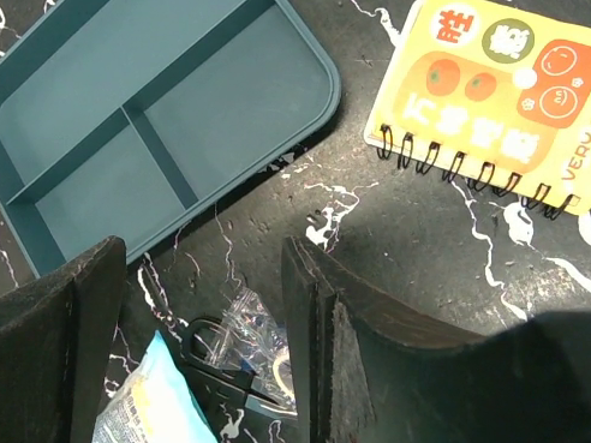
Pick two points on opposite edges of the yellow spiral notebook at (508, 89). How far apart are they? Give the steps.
True span ≈ 8.4 cm
Edges: (476, 187), (533, 13)
Span in the image = √((533 − 476)² + (187 − 13)²) = 183 px
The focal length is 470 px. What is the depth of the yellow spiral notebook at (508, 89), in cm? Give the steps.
Depth = focal length × true span ÷ span in the image = 470 × 8.4 ÷ 183 = 21.6 cm
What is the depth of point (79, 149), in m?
0.297
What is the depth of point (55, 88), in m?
0.315
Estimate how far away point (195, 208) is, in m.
0.258
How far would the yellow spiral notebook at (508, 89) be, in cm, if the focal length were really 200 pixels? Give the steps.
Depth = focal length × true span ÷ span in the image = 200 × 8.4 ÷ 183 = 9.2 cm
